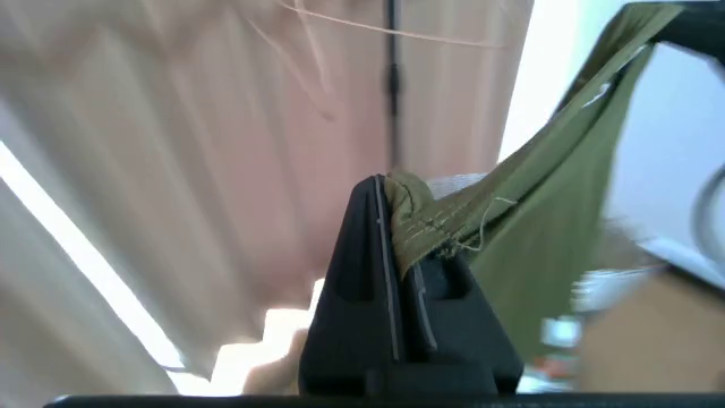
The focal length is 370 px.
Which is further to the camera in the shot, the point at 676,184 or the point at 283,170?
the point at 676,184

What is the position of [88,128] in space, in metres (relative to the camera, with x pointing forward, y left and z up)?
(0.594, 0.435, 0.121)

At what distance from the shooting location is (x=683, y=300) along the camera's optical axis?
1.15m

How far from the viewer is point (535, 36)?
3.839ft

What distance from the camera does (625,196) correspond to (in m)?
1.27

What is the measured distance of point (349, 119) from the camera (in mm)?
923

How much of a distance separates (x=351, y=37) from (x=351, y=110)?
0.17 metres

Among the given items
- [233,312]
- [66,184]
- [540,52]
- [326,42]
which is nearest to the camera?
[66,184]

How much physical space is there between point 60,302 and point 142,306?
14.0 centimetres

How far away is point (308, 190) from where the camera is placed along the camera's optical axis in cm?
96.1

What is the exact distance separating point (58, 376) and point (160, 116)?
61.3 cm

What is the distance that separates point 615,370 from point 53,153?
54.04 inches

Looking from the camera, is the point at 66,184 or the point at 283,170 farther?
the point at 283,170

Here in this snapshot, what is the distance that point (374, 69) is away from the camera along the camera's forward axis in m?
0.89

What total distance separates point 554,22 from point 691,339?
40.35 inches

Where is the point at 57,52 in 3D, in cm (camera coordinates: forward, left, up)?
(52.6, 43.0, 21.6)

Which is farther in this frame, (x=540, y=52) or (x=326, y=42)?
(x=540, y=52)

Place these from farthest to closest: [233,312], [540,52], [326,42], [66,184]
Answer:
[540,52] → [233,312] → [326,42] → [66,184]

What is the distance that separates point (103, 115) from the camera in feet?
1.95

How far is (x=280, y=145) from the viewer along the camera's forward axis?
2.749 feet

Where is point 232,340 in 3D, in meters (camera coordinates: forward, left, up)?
(1.049, 0.356, -0.390)

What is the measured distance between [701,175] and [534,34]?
630mm

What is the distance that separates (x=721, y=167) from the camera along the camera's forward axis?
3.305 ft
